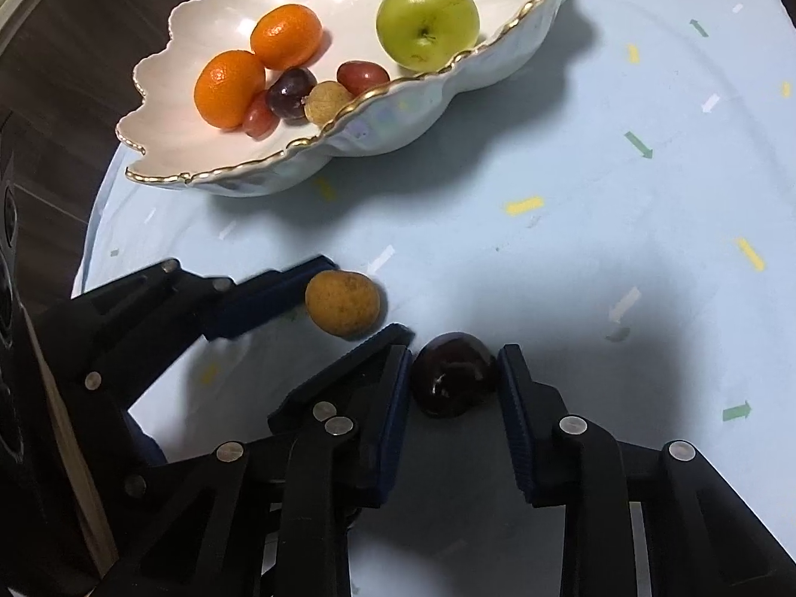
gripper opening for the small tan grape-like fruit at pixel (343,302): 0.03 metres
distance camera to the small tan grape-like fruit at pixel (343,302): 0.12 metres
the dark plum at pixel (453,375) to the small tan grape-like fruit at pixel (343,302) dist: 0.05 metres
